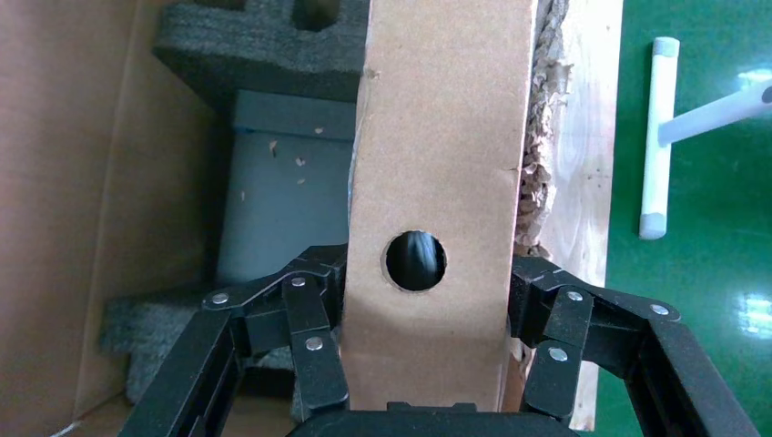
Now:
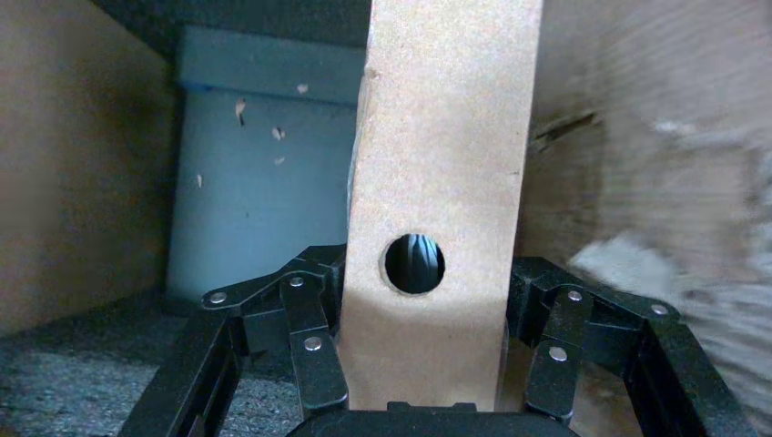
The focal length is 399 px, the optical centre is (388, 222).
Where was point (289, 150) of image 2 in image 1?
[309, 174]
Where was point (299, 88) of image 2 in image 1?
[316, 130]
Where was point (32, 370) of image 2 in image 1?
[140, 319]
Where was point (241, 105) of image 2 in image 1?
[274, 142]
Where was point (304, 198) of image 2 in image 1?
[319, 208]
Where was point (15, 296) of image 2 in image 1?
[124, 273]
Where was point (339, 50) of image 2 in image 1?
[345, 104]
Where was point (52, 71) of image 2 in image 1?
[153, 121]
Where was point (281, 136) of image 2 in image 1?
[302, 163]
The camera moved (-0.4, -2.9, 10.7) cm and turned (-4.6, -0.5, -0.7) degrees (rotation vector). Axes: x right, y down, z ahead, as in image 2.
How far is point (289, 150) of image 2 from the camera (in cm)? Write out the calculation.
In image 1: (309, 174)
Lens distortion: small
Corrected for the turn = (309, 174) rotated by (4.6, 0.5, 0.7) degrees = (312, 140)
Disparity in x = 312 - 289 = 23 px
Pixels from centre = 312 - 388 = -76 px
Depth = (focal length × move right - pixels from centre × move ahead) / disparity = (399 × (-0.4) - (-76) × 10.7) / 23 = (-159.6 - (-813.2)) / 23 = 653.6 / 23 = 28.4 cm
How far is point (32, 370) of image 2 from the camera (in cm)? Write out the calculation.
In image 1: (140, 319)
Lens distortion: small
Corrected for the turn = (140, 319) rotated by (4.6, 0.5, 0.7) degrees = (148, 282)
Disparity in x = 148 - 32 = 116 px
Pixels from centre = 148 - 388 = -240 px
Depth = (focal length × move right - pixels from centre × move ahead) / disparity = (399 × (-0.4) - (-240) × 10.7) / 116 = (-159.6 - (-2568)) / 116 = 2408.4 / 116 = 20.8 cm
